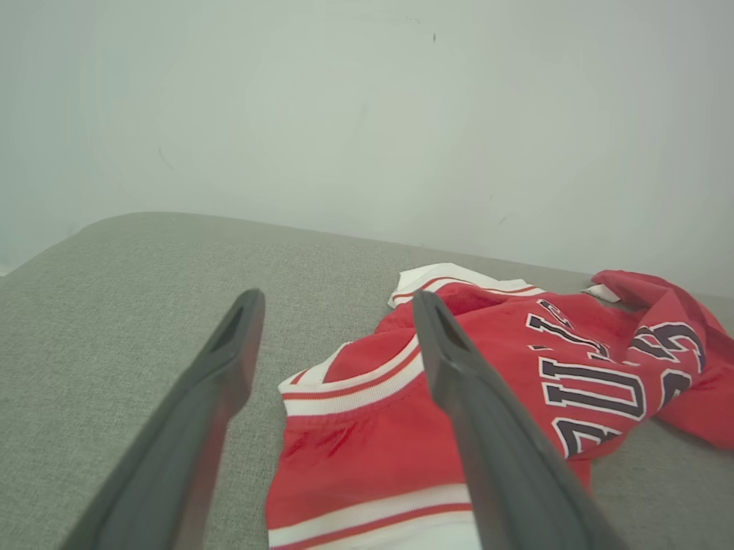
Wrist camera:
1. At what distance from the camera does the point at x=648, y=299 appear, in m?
Maybe 0.387 metres.
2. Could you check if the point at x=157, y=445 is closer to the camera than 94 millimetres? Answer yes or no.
yes
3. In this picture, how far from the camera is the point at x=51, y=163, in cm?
Looks like 58.3 centimetres.
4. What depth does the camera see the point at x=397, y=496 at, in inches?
Maybe 6.9 inches.
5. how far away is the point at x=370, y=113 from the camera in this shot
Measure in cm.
Roughly 57.7 centimetres from the viewpoint.
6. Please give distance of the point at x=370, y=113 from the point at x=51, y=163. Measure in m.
approx 0.560 metres
